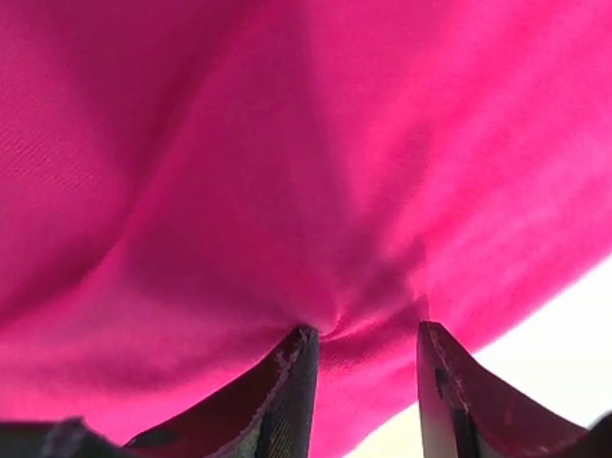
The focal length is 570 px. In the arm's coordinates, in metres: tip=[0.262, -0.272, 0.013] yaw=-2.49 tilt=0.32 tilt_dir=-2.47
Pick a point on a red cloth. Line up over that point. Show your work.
Red cloth: pixel (215, 127)
Spot straight below the gripper: (363, 311)
Offset right in the image: about -0.025 m
Offset up in the image: about 0.061 m
Image right, in the arm's axes = (cos(yaw), sin(yaw)) = (cos(-2.49), sin(-2.49)) = (-0.795, -0.606)
Image up, in the arm's axes = (-sin(yaw), cos(yaw)) = (0.606, -0.795)
Move = offset right * image right + offset up * image up = -0.025 * (-0.795, -0.606) + 0.061 * (0.606, -0.795) = (0.057, -0.033) m
New position = tip + move = (0.262, -0.272) + (0.057, -0.033) = (0.319, -0.305) m
Distance to move = sqrt(0.057^2 + (-0.033)^2) = 0.066 m
Already lined up (within 0.02 m)? 0.066 >= 0.02, so no
